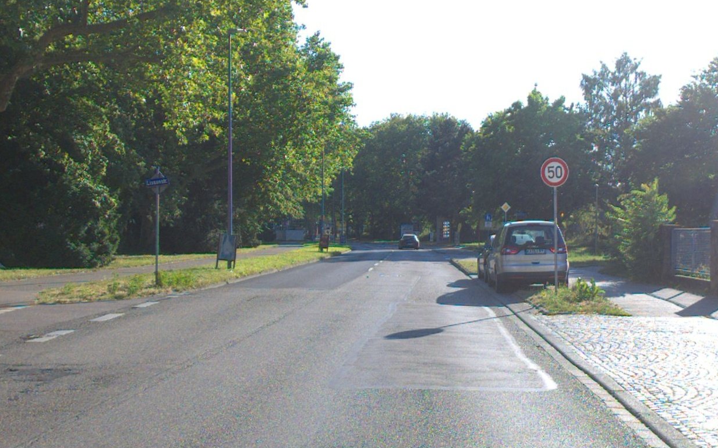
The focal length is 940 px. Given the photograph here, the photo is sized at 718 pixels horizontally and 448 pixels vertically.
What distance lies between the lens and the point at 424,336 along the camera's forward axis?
43.0ft

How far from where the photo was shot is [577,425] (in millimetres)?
7090

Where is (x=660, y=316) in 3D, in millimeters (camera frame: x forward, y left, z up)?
(15073, -4936, -1459)

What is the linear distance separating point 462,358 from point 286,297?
1028 centimetres

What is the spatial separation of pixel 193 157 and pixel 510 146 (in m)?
28.4

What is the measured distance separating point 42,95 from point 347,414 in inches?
1347

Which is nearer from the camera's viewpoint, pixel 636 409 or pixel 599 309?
pixel 636 409

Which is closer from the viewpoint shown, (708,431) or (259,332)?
(708,431)

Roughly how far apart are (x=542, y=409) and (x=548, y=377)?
1737mm

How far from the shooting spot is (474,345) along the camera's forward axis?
1186 cm

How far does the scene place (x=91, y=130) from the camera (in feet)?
123

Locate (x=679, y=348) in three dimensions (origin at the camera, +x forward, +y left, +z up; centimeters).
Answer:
(1135, -396, -148)

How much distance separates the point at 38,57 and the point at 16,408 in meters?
23.1

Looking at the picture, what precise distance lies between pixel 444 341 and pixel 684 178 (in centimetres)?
4177

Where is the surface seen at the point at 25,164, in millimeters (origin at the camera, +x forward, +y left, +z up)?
(36802, 12535, 2141)

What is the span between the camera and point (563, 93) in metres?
78.1

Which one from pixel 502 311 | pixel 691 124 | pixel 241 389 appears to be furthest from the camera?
pixel 691 124

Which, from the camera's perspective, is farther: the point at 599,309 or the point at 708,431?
the point at 599,309

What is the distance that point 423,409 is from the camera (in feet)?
25.6

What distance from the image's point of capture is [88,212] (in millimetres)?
37095

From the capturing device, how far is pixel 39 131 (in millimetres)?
38460

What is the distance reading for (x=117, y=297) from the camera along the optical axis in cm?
2175

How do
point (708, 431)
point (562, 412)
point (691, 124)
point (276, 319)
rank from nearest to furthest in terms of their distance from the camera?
point (708, 431) → point (562, 412) → point (276, 319) → point (691, 124)
